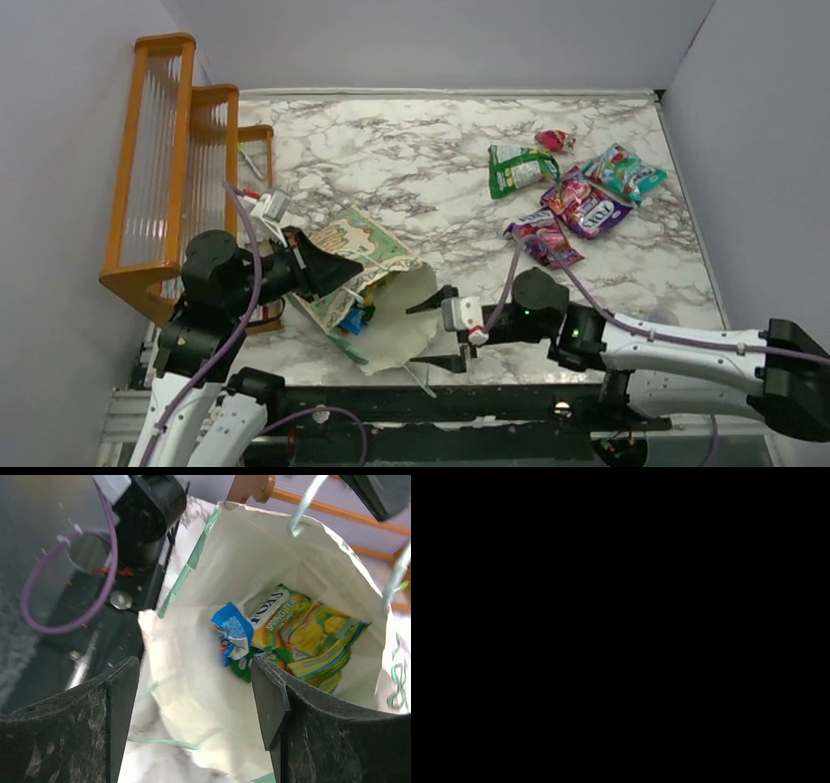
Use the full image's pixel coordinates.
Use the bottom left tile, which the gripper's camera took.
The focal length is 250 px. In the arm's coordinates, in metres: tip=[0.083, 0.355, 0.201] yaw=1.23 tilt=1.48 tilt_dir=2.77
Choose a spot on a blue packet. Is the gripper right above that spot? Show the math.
Blue packet: pixel (232, 632)
Going straight down, the gripper lands at: (167, 713)
Gap right in the image ~ 0.062 m
Gap up in the image ~ 0.085 m
Image right, in the arm's axes = (cos(yaw), sin(yaw)) = (cos(1.23), sin(1.23)) = (0.334, 0.942)
Image up, in the arm's axes = (-sin(yaw), cos(yaw)) = (-0.942, 0.334)
Move = gap right * image right + gap up * image up = 0.062 * (0.334, 0.942) + 0.085 * (-0.942, 0.334) = (-0.059, 0.087) m
Target = tip + move = (0.083, 0.355) + (-0.059, 0.087) = (0.024, 0.442) m
Distance to move = sqrt((-0.059)**2 + 0.087**2) = 0.105 m
Lined up (within 0.02 m)? 0.105 >= 0.02, so no
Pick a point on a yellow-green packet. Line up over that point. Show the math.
Yellow-green packet: pixel (308, 636)
Going straight down, the gripper lands at: (167, 713)
Gap right in the image ~ 0.190 m
Gap up in the image ~ 0.119 m
Image right, in the arm's axes = (cos(yaw), sin(yaw)) = (cos(1.23), sin(1.23)) = (0.334, 0.942)
Image up, in the arm's axes = (-sin(yaw), cos(yaw)) = (-0.942, 0.334)
Move = gap right * image right + gap up * image up = 0.190 * (0.334, 0.942) + 0.119 * (-0.942, 0.334) = (-0.049, 0.219) m
Target = tip + move = (0.083, 0.355) + (-0.049, 0.219) = (0.034, 0.574) m
Distance to move = sqrt((-0.049)**2 + 0.219**2) = 0.224 m
Lined up to begin with (within 0.02 m)? 0.224 >= 0.02, so no
